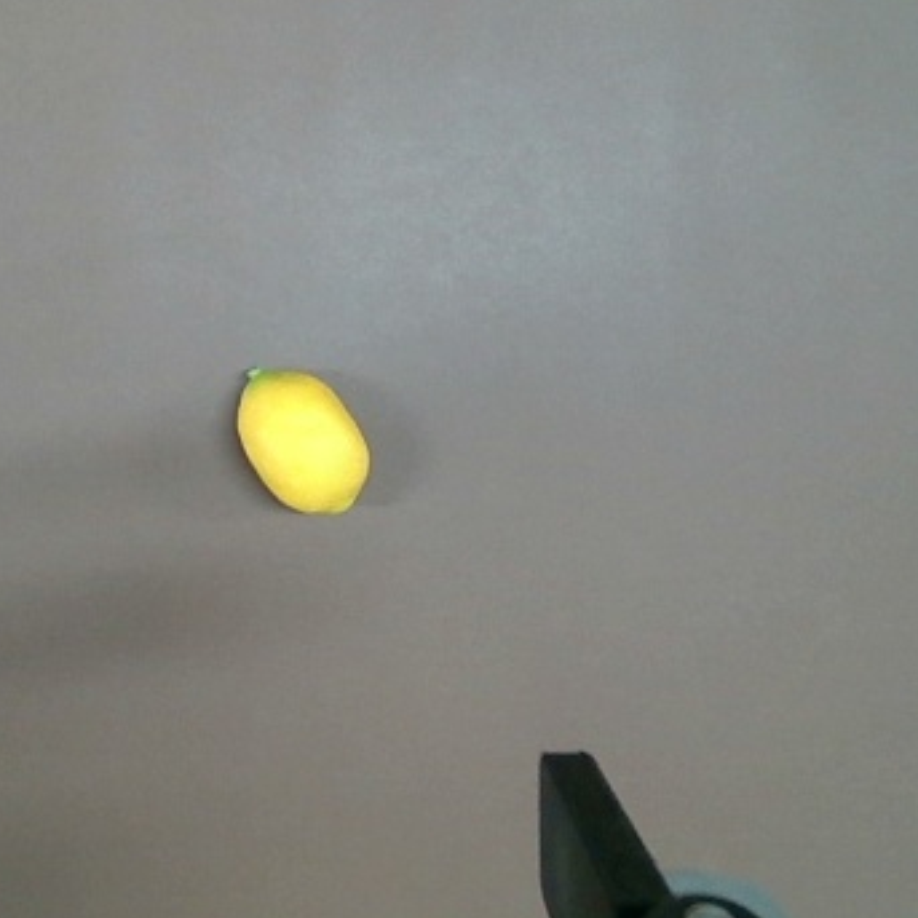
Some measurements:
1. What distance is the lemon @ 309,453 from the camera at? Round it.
57 cm
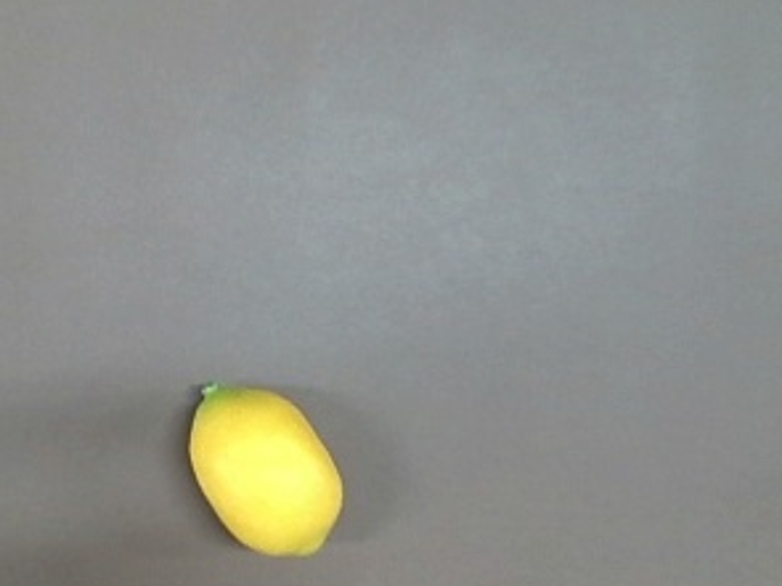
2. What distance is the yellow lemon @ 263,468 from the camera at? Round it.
48 cm
